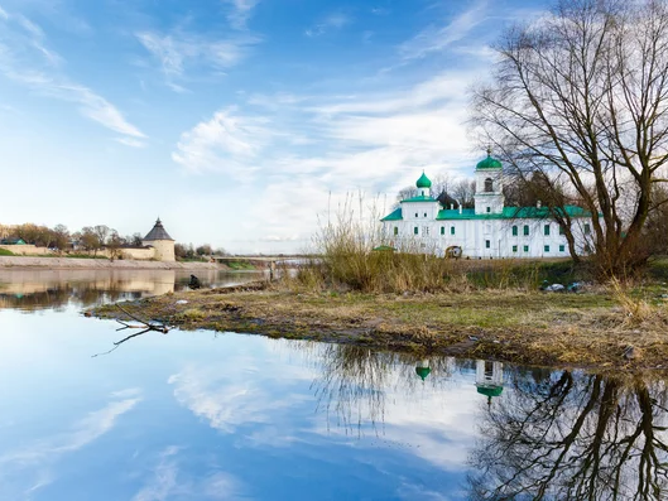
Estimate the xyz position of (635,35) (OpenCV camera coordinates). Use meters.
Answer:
(9.93, -7.06, 17.23)

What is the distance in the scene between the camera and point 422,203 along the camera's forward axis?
64.9m

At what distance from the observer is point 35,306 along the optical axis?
47.5 ft

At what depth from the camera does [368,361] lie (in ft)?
21.6

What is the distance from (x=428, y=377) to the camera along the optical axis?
18.6 ft

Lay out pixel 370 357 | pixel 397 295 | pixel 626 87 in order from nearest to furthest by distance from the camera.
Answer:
pixel 370 357 < pixel 397 295 < pixel 626 87

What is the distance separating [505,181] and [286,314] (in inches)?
536

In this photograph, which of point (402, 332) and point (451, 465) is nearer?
point (451, 465)

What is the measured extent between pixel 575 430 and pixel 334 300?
870 centimetres

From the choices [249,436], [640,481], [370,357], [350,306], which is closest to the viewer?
[640,481]

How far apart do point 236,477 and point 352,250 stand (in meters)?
11.6

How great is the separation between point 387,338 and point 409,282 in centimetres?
640

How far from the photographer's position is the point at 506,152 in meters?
20.2

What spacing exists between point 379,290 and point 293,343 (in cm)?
633

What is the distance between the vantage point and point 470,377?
18.6 ft

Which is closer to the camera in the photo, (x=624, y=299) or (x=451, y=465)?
(x=451, y=465)

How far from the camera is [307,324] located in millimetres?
9119

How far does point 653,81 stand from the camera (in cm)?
1728

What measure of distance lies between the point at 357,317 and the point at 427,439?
5561 millimetres

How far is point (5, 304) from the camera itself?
48.4ft

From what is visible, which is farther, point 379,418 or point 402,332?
point 402,332

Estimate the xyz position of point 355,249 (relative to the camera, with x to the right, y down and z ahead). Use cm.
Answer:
(60, -3, 1463)

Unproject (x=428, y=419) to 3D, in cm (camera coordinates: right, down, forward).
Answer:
(78, 139, 432)
